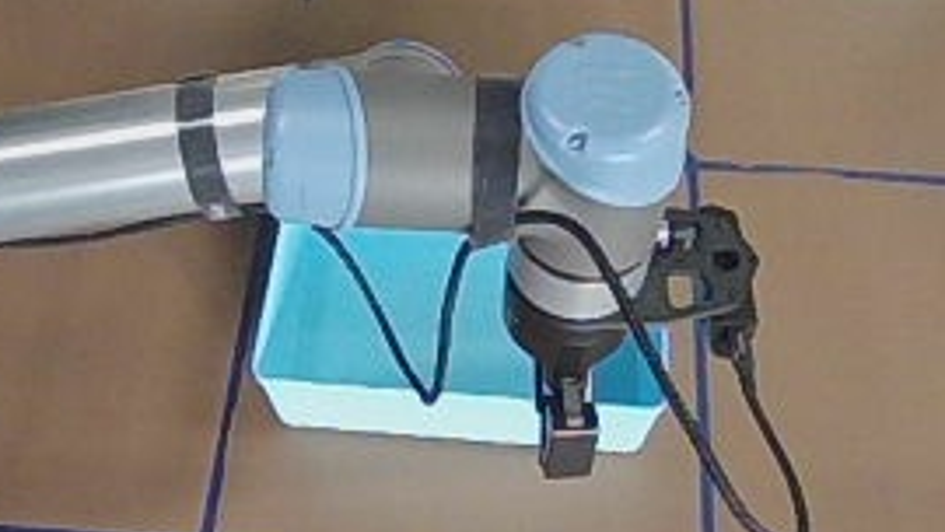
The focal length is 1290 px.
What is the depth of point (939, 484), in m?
1.056
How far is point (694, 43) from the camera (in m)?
1.330
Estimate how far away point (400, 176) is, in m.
0.584
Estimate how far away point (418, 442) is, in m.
1.073
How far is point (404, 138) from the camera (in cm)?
58.1
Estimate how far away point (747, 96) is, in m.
1.288
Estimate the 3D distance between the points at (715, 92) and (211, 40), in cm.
51.5
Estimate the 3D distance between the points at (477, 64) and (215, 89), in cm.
61.2
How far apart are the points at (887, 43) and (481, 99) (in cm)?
86.6
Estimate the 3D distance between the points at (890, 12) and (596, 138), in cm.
90.6
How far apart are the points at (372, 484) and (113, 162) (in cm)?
44.4
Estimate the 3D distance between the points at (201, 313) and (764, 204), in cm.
53.0
